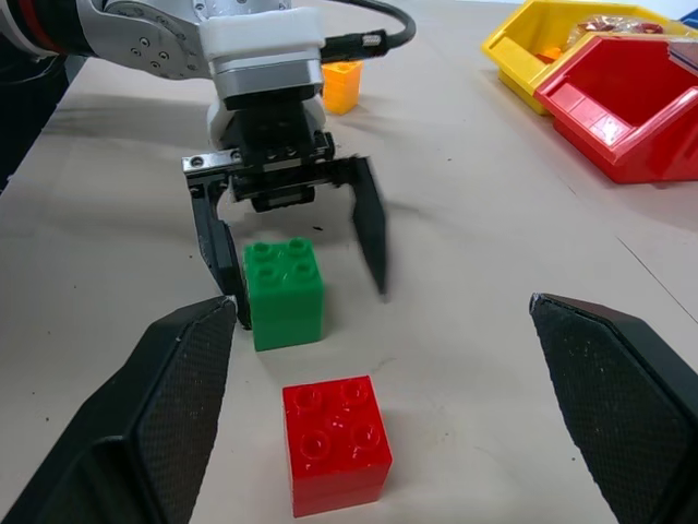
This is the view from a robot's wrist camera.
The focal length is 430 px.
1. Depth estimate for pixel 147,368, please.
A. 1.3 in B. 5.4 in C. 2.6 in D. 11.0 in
C. 2.6 in
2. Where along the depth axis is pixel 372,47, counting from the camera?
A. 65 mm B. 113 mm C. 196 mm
C. 196 mm
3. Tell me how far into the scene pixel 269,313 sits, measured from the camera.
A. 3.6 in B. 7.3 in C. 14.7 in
B. 7.3 in
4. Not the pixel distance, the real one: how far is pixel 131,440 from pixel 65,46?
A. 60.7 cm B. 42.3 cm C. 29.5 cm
C. 29.5 cm
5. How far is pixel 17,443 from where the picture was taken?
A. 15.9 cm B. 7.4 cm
A. 15.9 cm
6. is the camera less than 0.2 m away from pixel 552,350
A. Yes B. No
A. Yes
